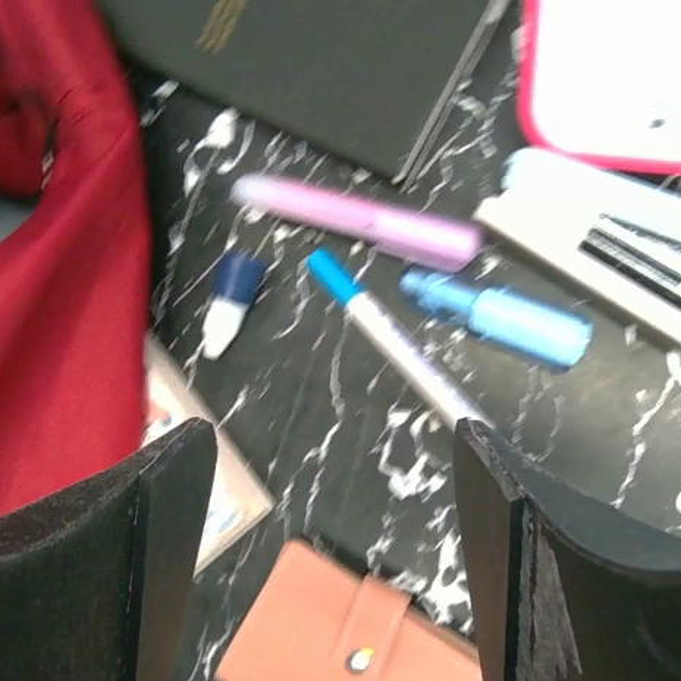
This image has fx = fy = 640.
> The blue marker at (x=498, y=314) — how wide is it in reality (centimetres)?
2.2 cm.
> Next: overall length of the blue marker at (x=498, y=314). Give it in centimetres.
8.5 cm.
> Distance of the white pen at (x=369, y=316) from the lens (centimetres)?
29.2 cm.
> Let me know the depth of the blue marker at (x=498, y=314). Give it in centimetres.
27.4 cm.
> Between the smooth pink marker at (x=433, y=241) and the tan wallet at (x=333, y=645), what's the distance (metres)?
0.181 m.
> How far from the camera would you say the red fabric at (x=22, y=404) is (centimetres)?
26.6 cm.
